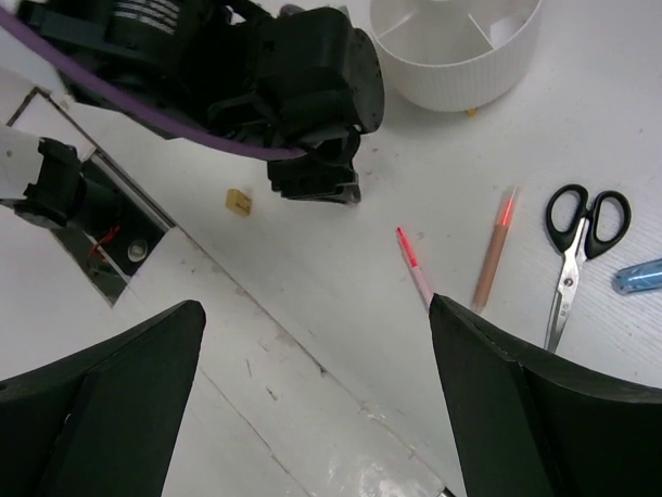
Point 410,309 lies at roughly 403 millimetres from the camera.
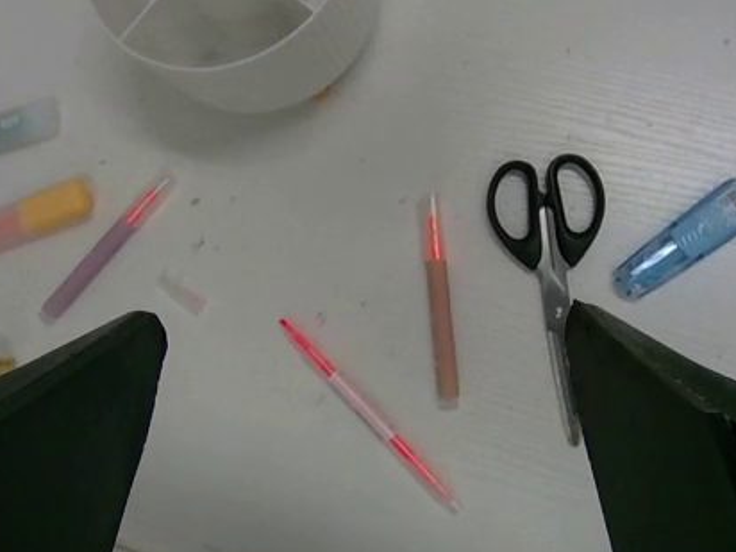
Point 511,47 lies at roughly 404 millimetres from the camera.
